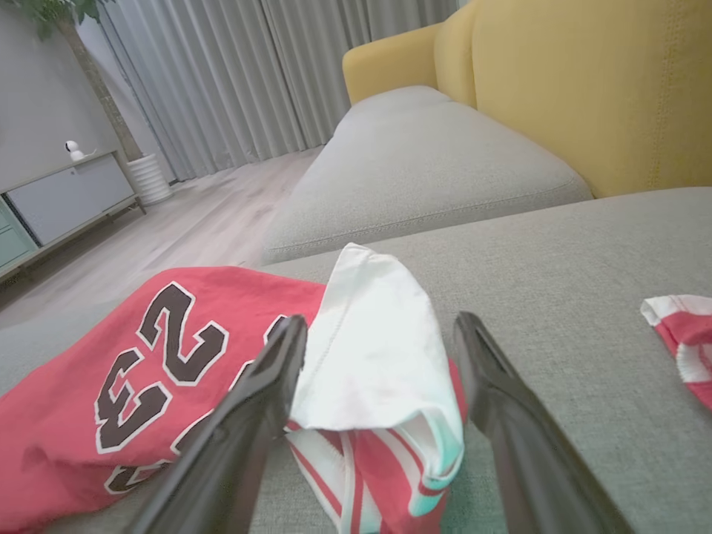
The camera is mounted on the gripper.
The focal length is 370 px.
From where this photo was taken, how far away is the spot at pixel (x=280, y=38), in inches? 129.9 inches.
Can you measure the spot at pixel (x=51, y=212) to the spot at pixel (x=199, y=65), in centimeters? 201.0 centimeters.
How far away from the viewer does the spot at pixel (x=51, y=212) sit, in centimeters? 215.6 centimeters.
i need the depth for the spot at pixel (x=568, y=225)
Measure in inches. 13.1 inches.
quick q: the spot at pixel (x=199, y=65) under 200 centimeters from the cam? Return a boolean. False
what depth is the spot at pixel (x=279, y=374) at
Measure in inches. 3.3 inches.
